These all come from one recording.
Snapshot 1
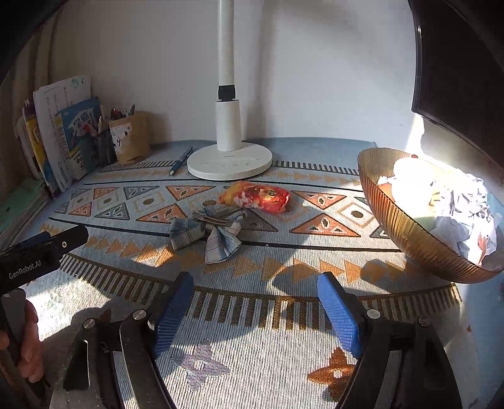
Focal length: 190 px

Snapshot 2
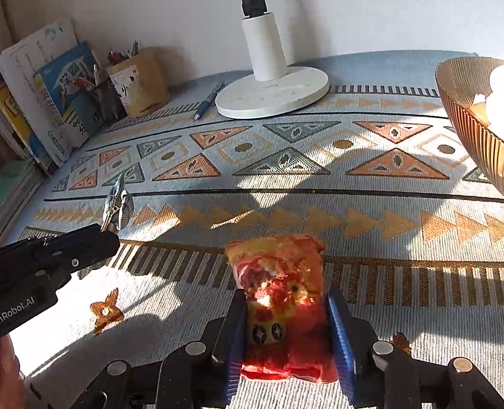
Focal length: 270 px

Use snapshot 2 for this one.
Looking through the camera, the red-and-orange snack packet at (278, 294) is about 112 mm away.
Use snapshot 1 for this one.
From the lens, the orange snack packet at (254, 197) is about 233 mm away.
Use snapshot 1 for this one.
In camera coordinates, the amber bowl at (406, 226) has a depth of 127 mm.
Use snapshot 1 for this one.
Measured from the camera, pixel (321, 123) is 370 mm away.
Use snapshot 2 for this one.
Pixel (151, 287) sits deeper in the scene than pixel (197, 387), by 114 mm.
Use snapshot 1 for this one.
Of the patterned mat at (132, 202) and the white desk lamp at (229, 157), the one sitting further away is the white desk lamp.
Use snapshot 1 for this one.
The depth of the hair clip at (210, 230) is 203 mm.
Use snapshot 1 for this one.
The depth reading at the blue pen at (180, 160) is 352 mm.
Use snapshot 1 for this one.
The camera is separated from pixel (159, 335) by 61 mm.
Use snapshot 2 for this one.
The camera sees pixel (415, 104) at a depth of 262 mm.
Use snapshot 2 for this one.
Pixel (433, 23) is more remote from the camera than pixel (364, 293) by 132 mm.
